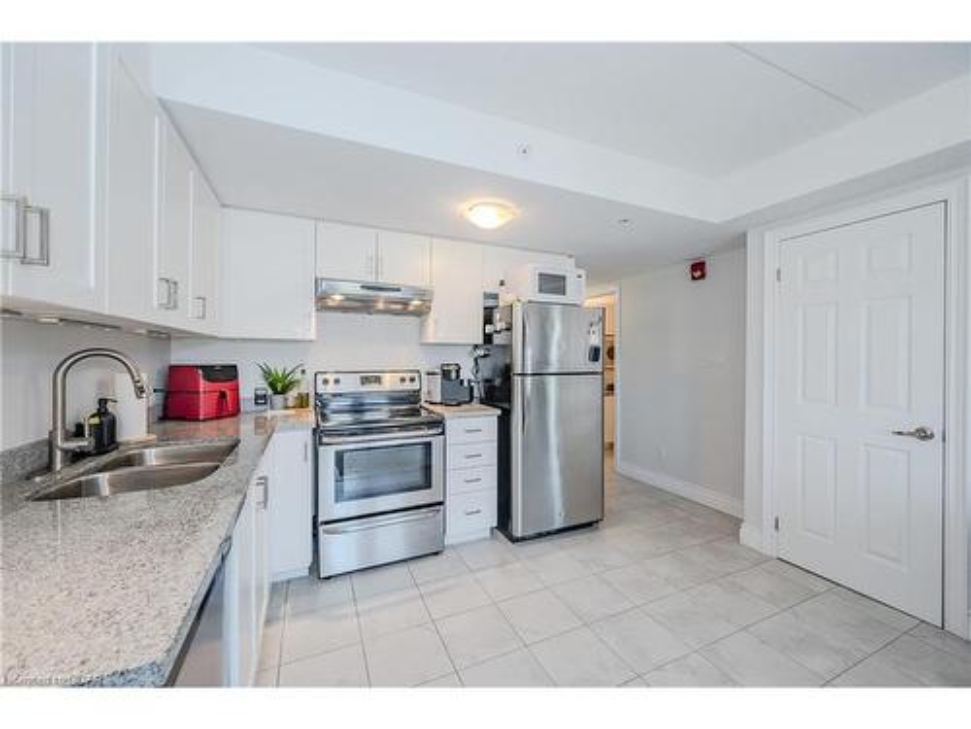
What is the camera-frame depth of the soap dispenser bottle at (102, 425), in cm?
151.0
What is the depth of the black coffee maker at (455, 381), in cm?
299.4
